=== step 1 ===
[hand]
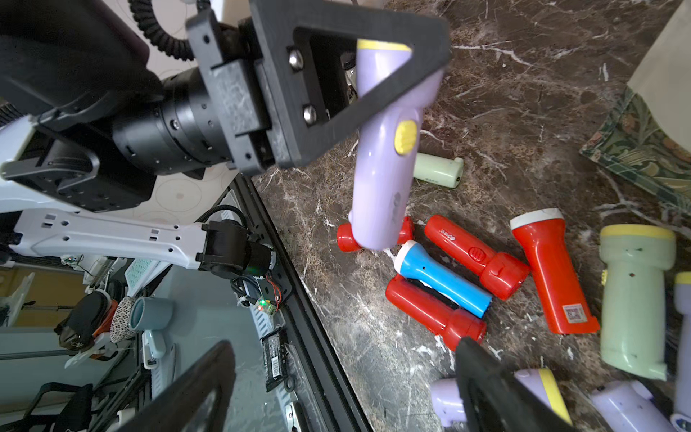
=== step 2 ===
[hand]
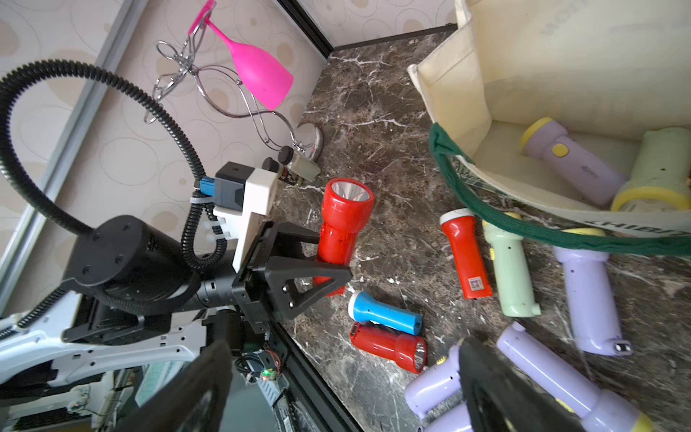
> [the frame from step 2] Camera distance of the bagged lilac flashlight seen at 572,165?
The z-distance from the camera to the bagged lilac flashlight seen at 572,165 is 29.1cm.
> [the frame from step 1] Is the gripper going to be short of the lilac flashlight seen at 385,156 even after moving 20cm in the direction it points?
no
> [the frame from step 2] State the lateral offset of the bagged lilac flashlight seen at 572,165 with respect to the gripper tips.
The horizontal offset in the image from the tool tip to the bagged lilac flashlight seen at 572,165 is 27.3cm right.
